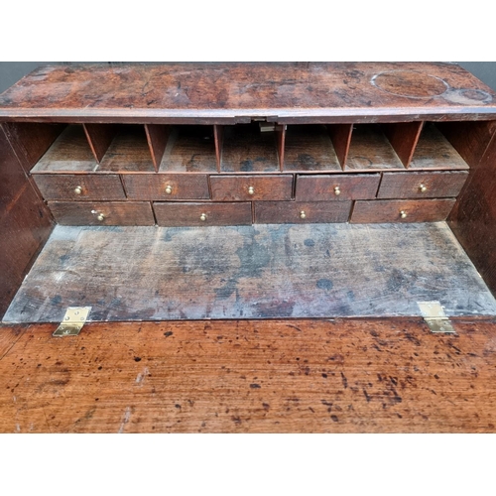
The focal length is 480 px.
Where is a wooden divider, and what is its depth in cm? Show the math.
Position in the image: (157, 141)
Edge pixels: (157, 124), (157, 171)
Apparent size = 171 − 124 = 47 px
Physical size ≈ 8.7 cm
Depth = focal length × physical size ÷ apparent size = 480 × 8.7 ÷ 47 = 88.9 cm
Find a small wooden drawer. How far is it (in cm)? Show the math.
Position in the image: (102, 212)
Edge pixels: (52, 211), (153, 214)
Apparent size = √((153 − 52)² + (214 − 211)²) = 101 px
Physical size ≈ 20.8 cm
Depth = focal length × physical size ÷ apparent size = 480 × 20.8 ÷ 101 = 98.9 cm
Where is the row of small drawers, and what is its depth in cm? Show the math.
Position in the image: (251, 186)
Edge pixels: (40, 188), (462, 183)
Apparent size = √((462 − 40)² + (188 − 183)²) = 422 px
Physical size ≈ 82.2 cm
Depth = focal length × physical size ÷ apparent size = 480 × 82.2 ÷ 422 = 93.5 cm
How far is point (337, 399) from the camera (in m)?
0.701
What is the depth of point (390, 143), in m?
0.966
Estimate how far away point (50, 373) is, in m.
0.735
